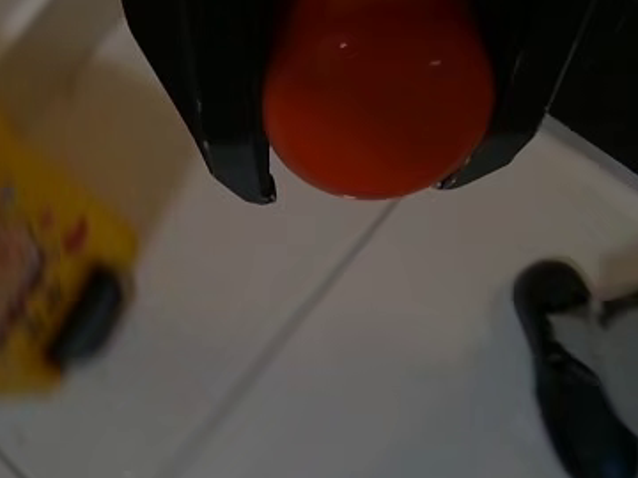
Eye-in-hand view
[request] In this picture, how far from the camera is the spot at <396, 62> in mm?
[reply] 70
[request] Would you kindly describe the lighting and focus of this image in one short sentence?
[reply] The image is dimly lit, and the background is blurry.
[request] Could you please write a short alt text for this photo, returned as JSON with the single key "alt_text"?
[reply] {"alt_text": "A glossy, rounded red-orange object between two black gripper fingers, above a pale surface with a blurry yellow item on the left and a black-and-grey item on the right."}
[request] Depth of the spot at <222, 385> from the viewer in mm?
[reply] 639
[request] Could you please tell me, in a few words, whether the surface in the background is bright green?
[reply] No, it's pale greyish.
